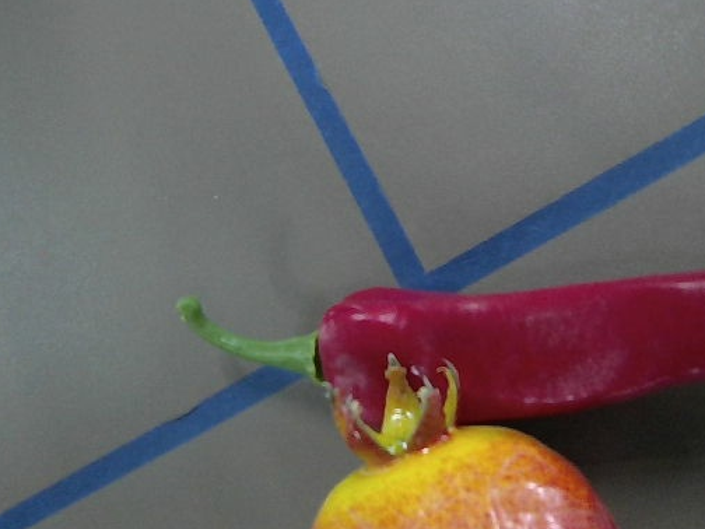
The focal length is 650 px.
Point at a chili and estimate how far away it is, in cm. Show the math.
Pixel: (547, 351)
Endpoints: (519, 293), (526, 415)
Size in pixels = sqrt((526 - 519)**2 + (415 - 293)**2) = 122 px
True size ~ 3.1 cm
Depth = focal length * true size / size in pixels = 650 * 3.1 / 122 = 16.5 cm
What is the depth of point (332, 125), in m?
0.225
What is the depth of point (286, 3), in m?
0.238
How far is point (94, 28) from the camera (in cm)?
26.6
